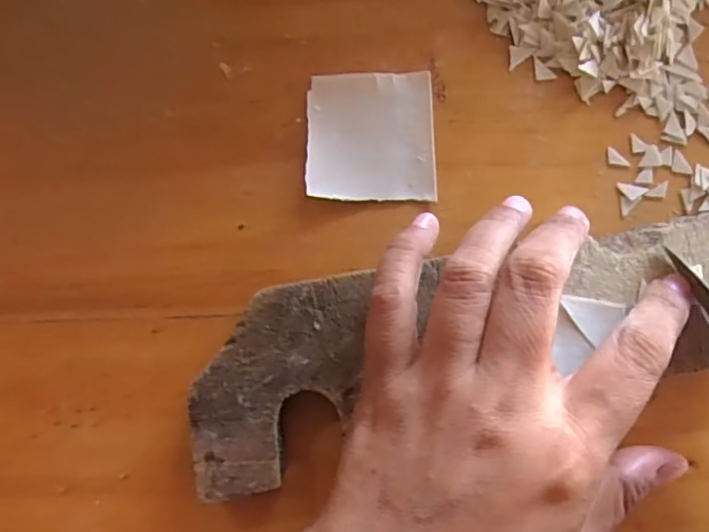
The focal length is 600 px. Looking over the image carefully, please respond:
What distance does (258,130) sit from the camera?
0.240 m

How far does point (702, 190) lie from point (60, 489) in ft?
0.861

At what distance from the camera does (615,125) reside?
0.747ft

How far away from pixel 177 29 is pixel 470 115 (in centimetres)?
12.3

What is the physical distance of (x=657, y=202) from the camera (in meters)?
0.222

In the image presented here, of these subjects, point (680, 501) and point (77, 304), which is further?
point (77, 304)

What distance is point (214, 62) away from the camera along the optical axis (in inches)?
9.66

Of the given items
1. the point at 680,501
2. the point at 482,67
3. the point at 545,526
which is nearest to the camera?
the point at 545,526

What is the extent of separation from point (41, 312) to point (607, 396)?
20.5 centimetres

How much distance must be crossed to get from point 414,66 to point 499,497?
16.4 cm

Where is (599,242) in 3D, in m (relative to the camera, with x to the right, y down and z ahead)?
(0.089, -0.009, 0.211)

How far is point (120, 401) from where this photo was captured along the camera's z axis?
0.766 feet

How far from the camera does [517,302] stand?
17.1cm

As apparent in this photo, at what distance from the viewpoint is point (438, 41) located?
24.0 centimetres

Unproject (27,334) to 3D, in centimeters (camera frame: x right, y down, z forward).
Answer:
(-12.2, 2.6, 23.9)

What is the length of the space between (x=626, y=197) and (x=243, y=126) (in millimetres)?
151

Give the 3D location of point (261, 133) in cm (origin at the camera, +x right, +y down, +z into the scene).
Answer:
(-3.6, -5.2, 24.0)

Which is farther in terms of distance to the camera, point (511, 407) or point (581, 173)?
point (581, 173)

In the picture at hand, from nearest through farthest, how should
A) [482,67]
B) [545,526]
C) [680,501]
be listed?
[545,526] → [680,501] → [482,67]

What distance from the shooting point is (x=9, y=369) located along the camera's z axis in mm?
238

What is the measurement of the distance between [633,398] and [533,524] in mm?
45

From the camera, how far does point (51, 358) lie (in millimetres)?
238

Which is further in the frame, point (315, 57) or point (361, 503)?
point (315, 57)
